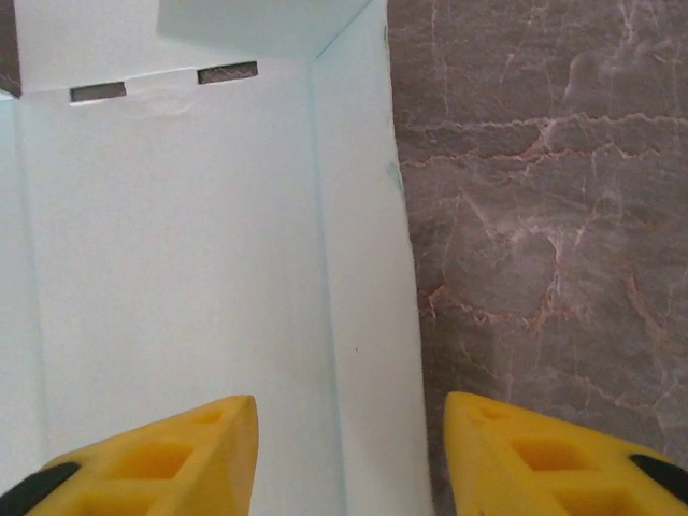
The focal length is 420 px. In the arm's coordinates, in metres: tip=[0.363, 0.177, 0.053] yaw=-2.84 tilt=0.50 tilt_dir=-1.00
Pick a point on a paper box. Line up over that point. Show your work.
Paper box: at (206, 246)
Where the gripper would land: (366, 373)
Gap right in the image ≈ -0.051 m
Gap up in the image ≈ 0.039 m
Image right, in the arm's axes = (cos(yaw), sin(yaw)) = (cos(-2.84), sin(-2.84)) = (-0.955, -0.297)
Image up, in the arm's axes = (-sin(yaw), cos(yaw)) = (0.297, -0.955)
Move = gap right · image right + gap up · image up = -0.051 · (-0.955, -0.297) + 0.039 · (0.297, -0.955) = (0.060, -0.022) m
New position = tip + move = (0.363, 0.177) + (0.060, -0.022) = (0.423, 0.155) m
Distance to move = √(0.060² + (-0.022)²) = 0.064 m
Lined up before the move (within 0.02 m)? 0.064 ≥ 0.02, so no
